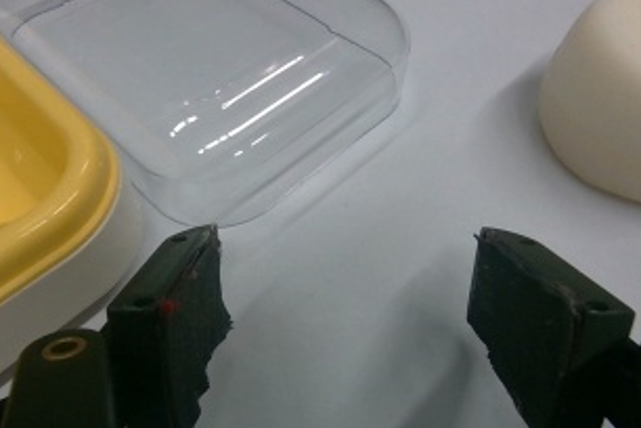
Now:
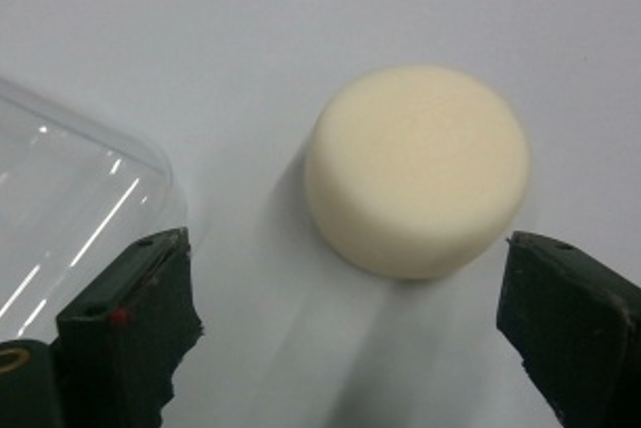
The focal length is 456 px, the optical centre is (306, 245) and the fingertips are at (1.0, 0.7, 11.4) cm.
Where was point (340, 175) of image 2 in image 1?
[621, 46]
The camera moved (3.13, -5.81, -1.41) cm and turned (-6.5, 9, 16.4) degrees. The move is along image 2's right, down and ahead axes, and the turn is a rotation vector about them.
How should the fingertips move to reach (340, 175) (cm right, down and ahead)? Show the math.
Same point in image 1: (621, 46)
Lens distortion: small
Corrected for the turn = (621, 46) rotated by (6.5, -9, -16.4) degrees = (470, -71)
Disparity in y = -71 - 175 = -246 px
Pixels from centre = -71 - 245 = -316 px
Depth = (focal length * move down - pixels from centre * move ahead) / disparity = (456 * (-5.81) - (-316) * (-1.41)) / (-246) = (-2649.36 - 445.56) / (-246) = -3094.92 / (-246) = 12.6 cm
Right of the camera = (x - centre x) * depth / focal length = (340 - 306) * 12.6 / 456 = 0.9 cm
Down from the camera = (y - centre y) * depth / focal length = (175 - 245) * 12.6 / 456 = -1.9 cm
From the fingertips = (right, down, depth) - fingertips = (0.9, -1.9, 12.6) - (1.0, 0.7, 11.4) = (-0.1, -2.6, 1.2) cm
Is that point where the fingertips would close? no
